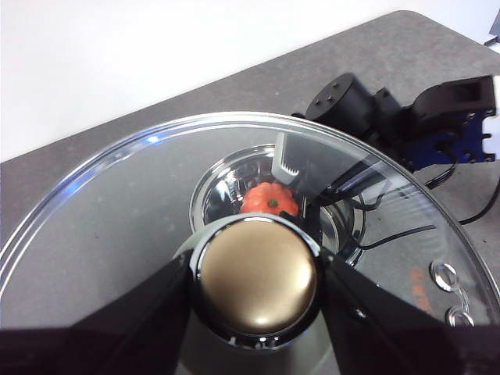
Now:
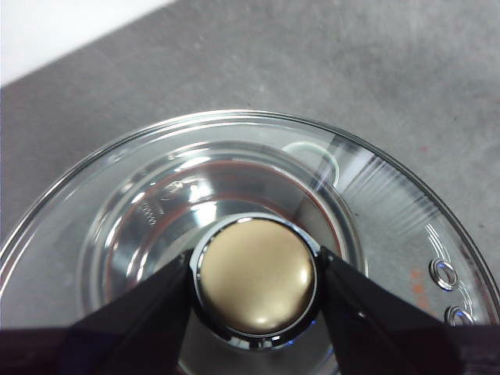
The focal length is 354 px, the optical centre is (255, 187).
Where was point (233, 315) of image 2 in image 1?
moved
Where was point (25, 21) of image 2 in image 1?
[166, 66]
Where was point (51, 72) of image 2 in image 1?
[175, 102]
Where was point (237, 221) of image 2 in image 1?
moved
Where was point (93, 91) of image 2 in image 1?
hidden
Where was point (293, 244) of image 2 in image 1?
moved
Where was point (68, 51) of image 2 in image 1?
[188, 89]
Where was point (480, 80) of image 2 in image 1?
out of view
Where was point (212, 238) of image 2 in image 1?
moved
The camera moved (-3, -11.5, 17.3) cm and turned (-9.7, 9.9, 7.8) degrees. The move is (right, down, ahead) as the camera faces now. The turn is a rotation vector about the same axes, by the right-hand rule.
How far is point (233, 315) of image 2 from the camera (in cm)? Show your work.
Same point in image 1: it moved, so can't triangulate
Depth by eye: about 10.0 cm
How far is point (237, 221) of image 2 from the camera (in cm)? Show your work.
Same point in image 1: it moved, so can't triangulate
Depth by eye: about 11.5 cm
